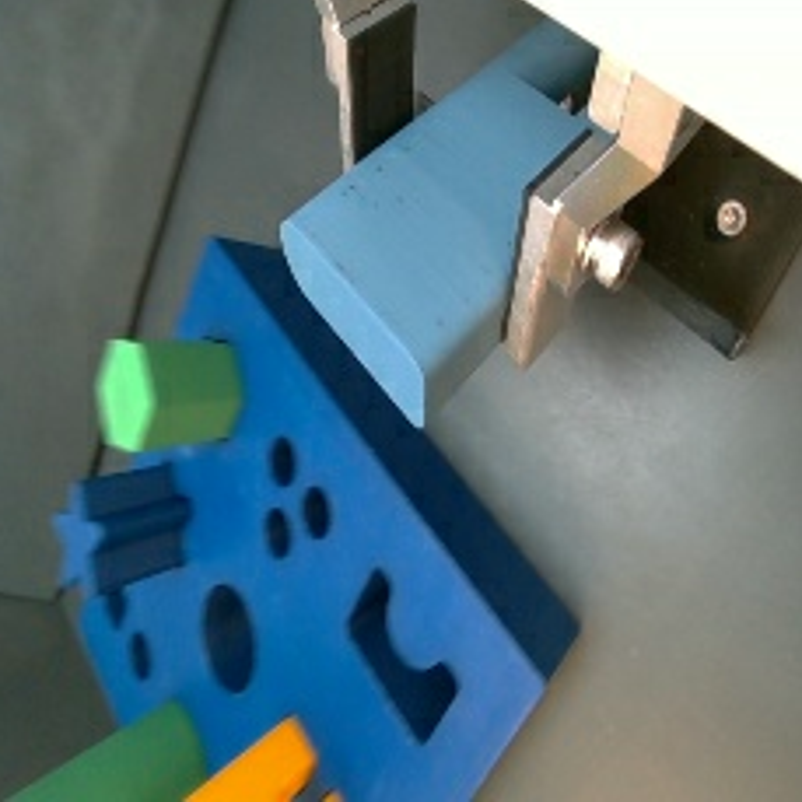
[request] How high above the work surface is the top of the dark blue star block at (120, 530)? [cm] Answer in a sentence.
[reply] Measured up from the work surface, the highest point of the dark blue star block at (120, 530) is at 10.0 centimeters.
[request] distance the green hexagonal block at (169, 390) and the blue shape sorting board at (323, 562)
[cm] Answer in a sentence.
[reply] The distance from the green hexagonal block at (169, 390) to the blue shape sorting board at (323, 562) is 9.0 centimeters.
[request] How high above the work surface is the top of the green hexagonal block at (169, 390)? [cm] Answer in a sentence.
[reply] The top of the green hexagonal block at (169, 390) is 10.0 centimeters above the work surface.
